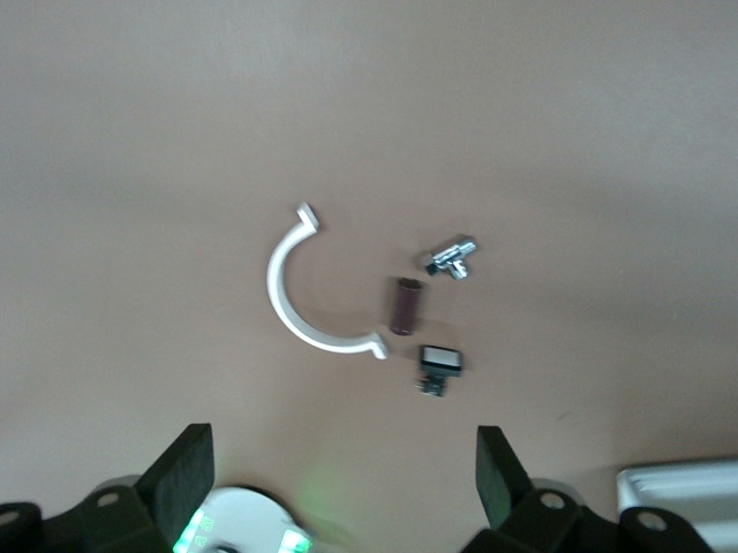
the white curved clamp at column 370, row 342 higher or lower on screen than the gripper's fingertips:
higher
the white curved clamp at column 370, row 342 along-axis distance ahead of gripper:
368 mm
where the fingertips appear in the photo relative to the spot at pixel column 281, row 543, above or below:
above
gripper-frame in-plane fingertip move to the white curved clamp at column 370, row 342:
7 mm to the right, then 43 mm down
